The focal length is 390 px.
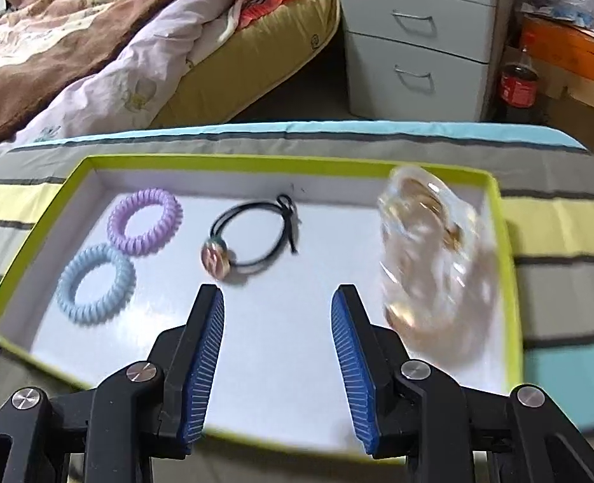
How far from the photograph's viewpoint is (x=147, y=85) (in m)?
0.551

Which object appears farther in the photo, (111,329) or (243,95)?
(243,95)

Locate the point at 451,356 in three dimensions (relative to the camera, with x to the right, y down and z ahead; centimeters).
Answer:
(7.5, 5.7, 17.4)

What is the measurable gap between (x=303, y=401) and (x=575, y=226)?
0.639ft

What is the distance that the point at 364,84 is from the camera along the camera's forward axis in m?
0.975

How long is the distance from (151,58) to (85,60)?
17.4 centimetres

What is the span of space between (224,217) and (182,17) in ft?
1.836

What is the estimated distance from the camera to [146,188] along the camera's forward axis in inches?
10.38

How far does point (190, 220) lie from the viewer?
0.802 feet

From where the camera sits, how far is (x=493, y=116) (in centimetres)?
91.0

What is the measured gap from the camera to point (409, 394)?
0.078m

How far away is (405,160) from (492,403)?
20.4cm

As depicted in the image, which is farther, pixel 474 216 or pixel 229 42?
pixel 229 42

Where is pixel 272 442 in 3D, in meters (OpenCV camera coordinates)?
(-0.008, 0.076, 0.133)

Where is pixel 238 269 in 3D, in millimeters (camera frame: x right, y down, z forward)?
(-33, 16, 218)

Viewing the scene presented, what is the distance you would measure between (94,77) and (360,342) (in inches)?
23.64

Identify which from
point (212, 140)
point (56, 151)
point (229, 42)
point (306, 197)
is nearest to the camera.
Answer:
point (306, 197)

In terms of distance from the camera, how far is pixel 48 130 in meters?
0.464

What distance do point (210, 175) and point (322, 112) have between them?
3.024 feet

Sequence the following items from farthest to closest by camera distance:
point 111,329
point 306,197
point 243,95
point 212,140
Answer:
point 243,95 > point 212,140 > point 306,197 > point 111,329

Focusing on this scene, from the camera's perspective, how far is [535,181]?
0.231 metres

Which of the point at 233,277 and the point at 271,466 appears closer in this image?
the point at 271,466

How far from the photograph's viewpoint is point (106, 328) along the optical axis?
202 mm
